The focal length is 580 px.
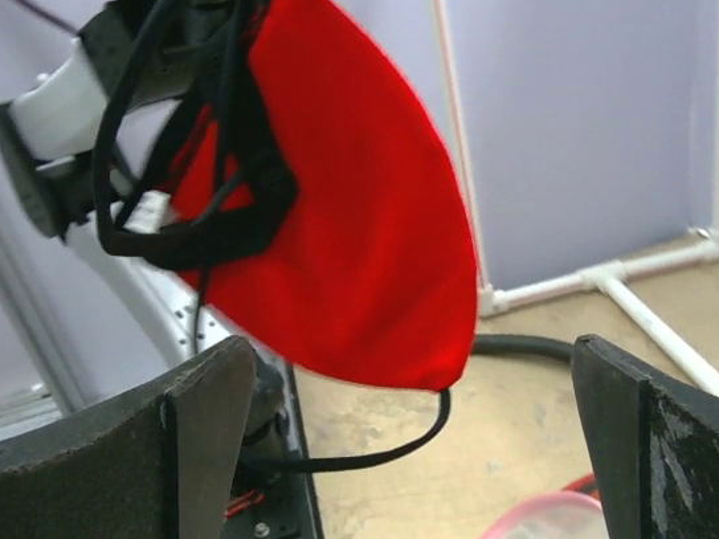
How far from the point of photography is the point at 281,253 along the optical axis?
0.705ft

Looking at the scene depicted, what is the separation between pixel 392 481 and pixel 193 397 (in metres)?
0.52

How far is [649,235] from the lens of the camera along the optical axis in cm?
96.6

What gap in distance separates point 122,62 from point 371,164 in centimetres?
24.9

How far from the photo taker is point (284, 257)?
215 millimetres

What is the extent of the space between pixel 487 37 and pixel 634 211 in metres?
0.40

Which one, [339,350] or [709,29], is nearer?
[339,350]

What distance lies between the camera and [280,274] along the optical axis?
21.4 centimetres

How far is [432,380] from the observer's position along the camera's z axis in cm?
18.6

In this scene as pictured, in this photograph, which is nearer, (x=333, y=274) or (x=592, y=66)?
(x=333, y=274)

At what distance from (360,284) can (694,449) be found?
131 millimetres

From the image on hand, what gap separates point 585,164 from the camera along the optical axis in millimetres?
891

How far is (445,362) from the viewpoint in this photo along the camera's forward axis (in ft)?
0.60

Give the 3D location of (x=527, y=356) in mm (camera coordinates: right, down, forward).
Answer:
(217, 113, 722)

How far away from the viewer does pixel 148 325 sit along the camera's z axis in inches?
22.73

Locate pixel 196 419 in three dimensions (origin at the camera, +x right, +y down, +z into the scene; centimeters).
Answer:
(-3.1, 2.9, 11.3)

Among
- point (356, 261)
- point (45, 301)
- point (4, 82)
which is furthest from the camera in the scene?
point (45, 301)
